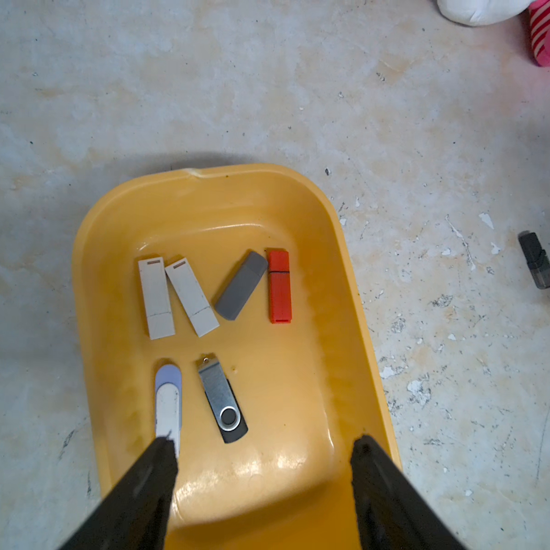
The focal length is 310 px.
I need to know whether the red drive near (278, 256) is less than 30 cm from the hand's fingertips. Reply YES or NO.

YES

